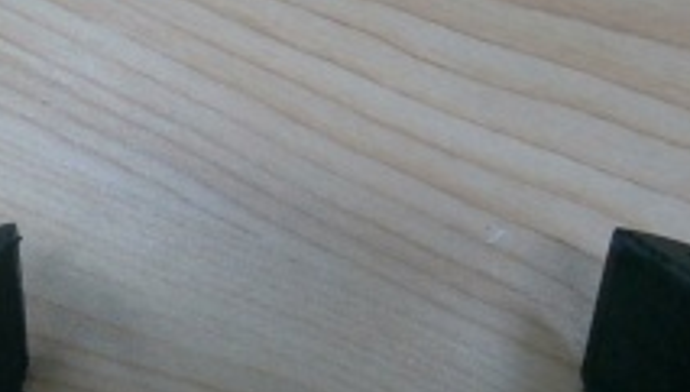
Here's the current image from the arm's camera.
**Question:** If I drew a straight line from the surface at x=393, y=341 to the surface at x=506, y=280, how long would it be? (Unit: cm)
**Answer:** Looks like 2.1cm.

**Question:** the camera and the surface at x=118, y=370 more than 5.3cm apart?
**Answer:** yes

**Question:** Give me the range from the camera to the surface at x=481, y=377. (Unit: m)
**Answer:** Depth: 0.106m.

